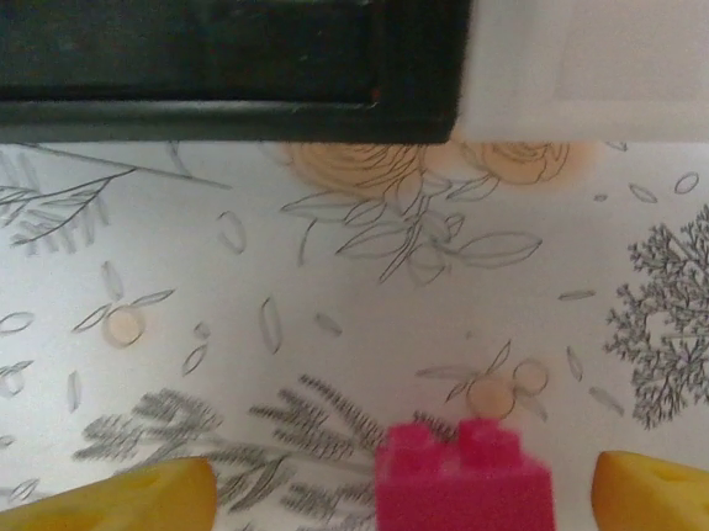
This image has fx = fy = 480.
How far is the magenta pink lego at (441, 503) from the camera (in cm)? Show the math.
True size ≈ 3.1 cm
Opposite edges: (377, 509), (551, 495)
Size in pixels = √((551 - 377)² + (509 - 495)²) = 175 px
Depth = focal length · true size / size in pixels = 480 · 3.1 / 175 = 8.5 cm
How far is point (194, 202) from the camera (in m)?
0.118
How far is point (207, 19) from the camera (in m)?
0.079
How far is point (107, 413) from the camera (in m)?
0.112
